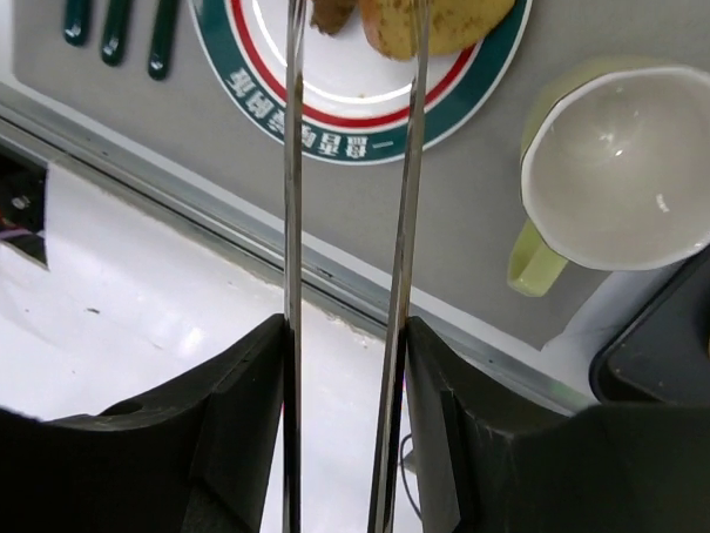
1. Based on this photo, what's the distance between pixel (687,391) and pixel (203,223) (cm)? Just the number.
39.9
2. From the camera, how far is pixel (203,223) (cm)? Just the number.
38.7
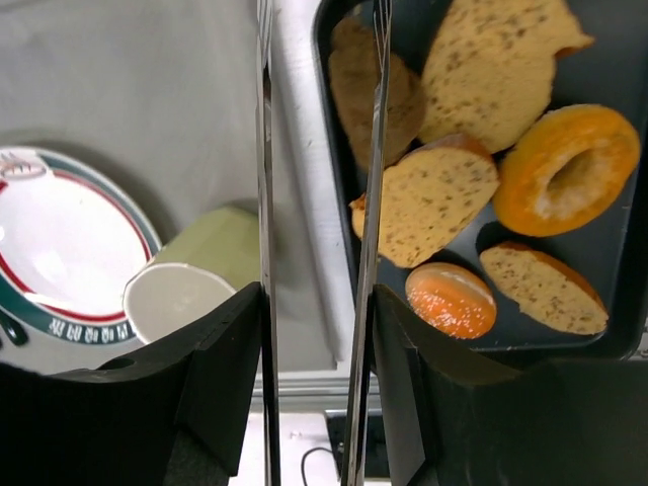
3. Based on this photo, what's the distance between pixel (194,161) and pixel (73,44) (cm)? Just the number.
11.4
4. From the camera, how far is pixel (73,44) (cm)? Just the number.
28.3
